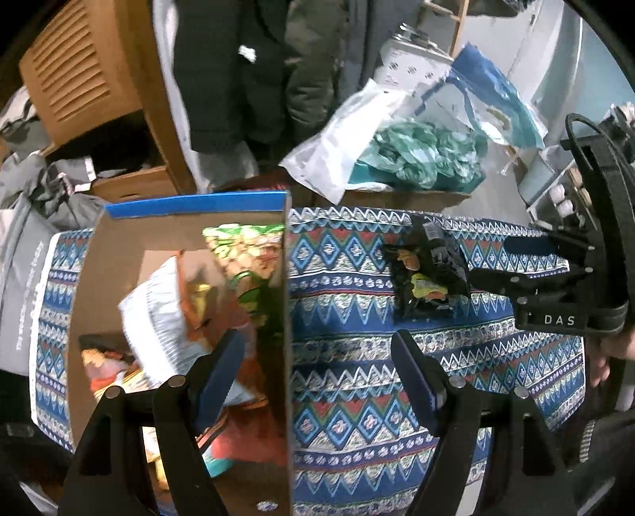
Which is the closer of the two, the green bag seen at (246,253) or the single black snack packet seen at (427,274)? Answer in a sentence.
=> Of the green bag seen at (246,253) and the single black snack packet seen at (427,274), the one in front from the camera's view is the green bag.
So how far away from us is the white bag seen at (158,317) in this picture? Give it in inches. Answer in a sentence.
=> From the look of it, the white bag seen at (158,317) is 5.8 in from the camera.
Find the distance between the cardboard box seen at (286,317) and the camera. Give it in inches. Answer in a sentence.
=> The camera depth at the cardboard box seen at (286,317) is 6.5 in.
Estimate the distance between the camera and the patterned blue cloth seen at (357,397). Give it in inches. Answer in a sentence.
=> The image puts the patterned blue cloth seen at (357,397) at a depth of 9.2 in.
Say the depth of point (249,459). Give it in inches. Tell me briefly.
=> Along the camera's viewing axis, point (249,459) is 5.8 in out.
